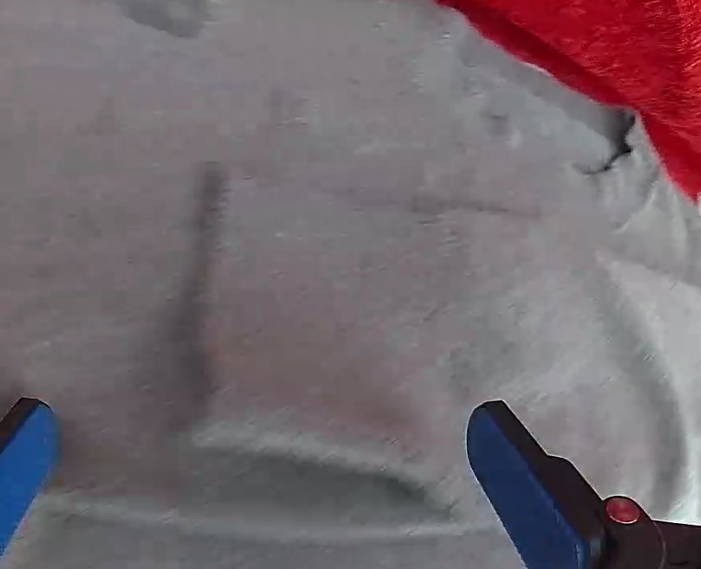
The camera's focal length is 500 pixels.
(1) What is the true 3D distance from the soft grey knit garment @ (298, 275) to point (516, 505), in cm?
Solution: 8.6 centimetres
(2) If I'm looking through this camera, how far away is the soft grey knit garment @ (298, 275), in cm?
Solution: 14.3 centimetres
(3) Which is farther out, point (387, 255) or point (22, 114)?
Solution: Point (387, 255)
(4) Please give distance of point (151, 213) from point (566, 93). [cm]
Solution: 21.1 centimetres
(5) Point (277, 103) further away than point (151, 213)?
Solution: Yes
